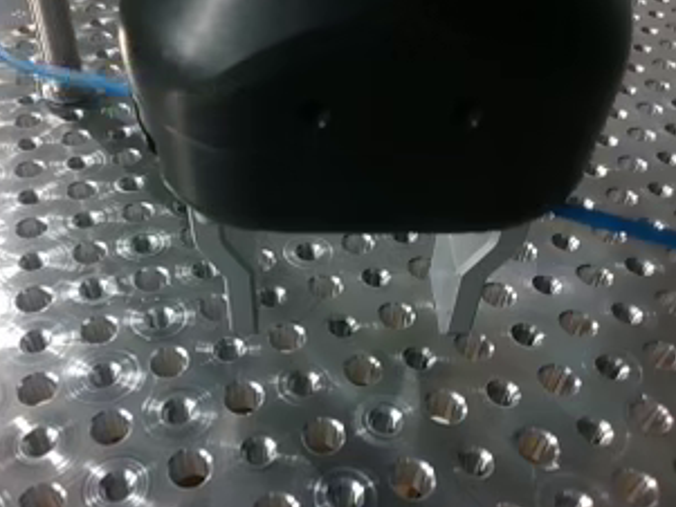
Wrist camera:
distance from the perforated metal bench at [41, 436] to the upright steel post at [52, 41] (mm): 136
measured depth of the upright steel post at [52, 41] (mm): 218
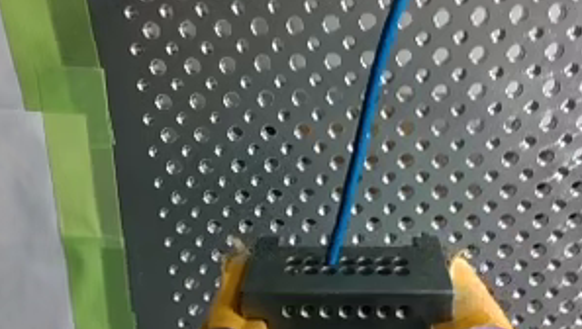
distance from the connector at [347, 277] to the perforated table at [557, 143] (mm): 250
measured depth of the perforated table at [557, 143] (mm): 330
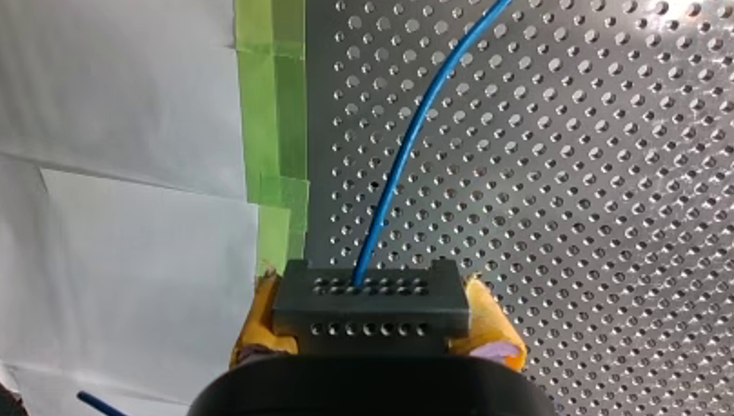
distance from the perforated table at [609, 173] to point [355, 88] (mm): 198
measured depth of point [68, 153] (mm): 455
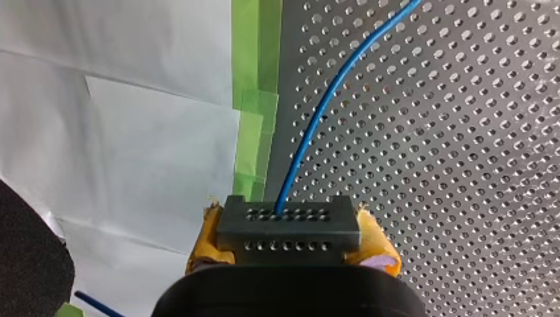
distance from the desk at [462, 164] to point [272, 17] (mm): 253
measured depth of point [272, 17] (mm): 391
